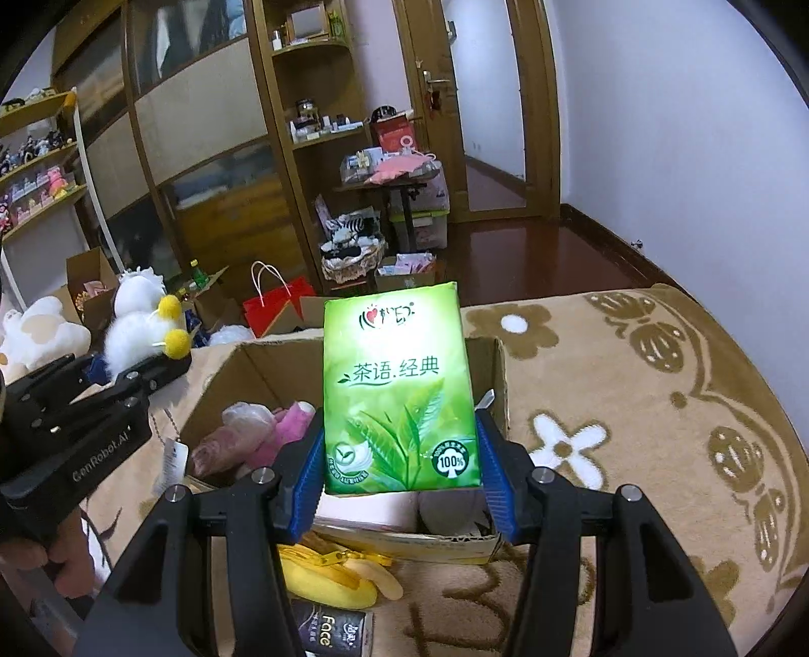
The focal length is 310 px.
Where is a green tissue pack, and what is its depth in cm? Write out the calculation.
Location: (397, 388)
Edge pixels: (323, 394), (470, 384)
Span in pixels = √((470 - 323)² + (394 - 384)²) = 147 px
Physical span ≈ 4.9 cm
Depth = focal length · physical span / span in pixels = 310 · 4.9 / 147 = 10.3 cm
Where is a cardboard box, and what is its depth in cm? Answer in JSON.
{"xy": [273, 375], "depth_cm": 29.6}
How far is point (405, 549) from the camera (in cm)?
15.4
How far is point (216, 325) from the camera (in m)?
1.07
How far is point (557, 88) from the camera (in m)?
1.29
